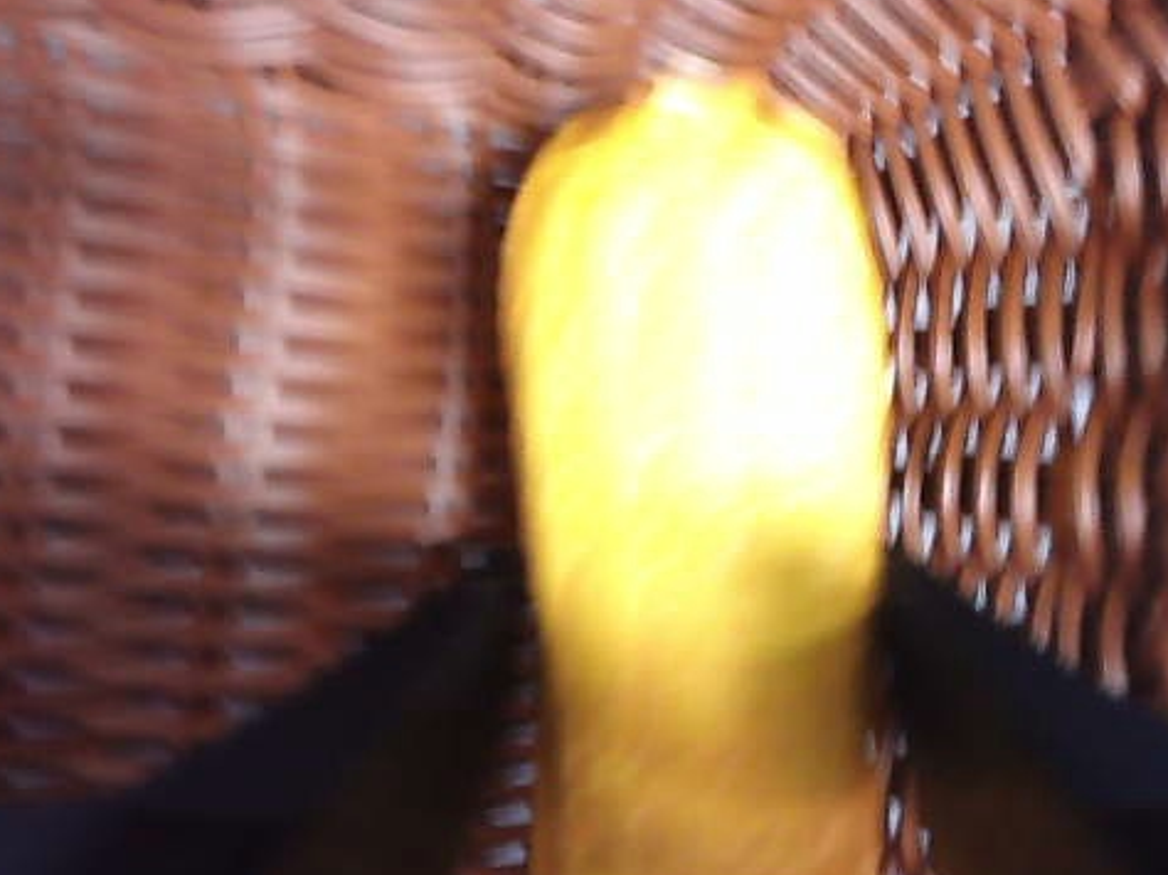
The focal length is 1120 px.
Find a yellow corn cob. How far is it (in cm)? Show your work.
Pixel: (701, 479)
Edge pixels: (521, 510), (883, 510)
Apparent span = 883 - 521 = 362 px
Actual span: about 3.8 cm
Distance from the camera = focal length * actual span / apparent span = 1120 * 3.8 / 362 = 11.8 cm
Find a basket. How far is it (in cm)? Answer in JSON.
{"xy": [188, 257], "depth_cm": 13.8}
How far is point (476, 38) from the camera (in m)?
0.14
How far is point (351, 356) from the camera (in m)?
0.14
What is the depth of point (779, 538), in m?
0.11
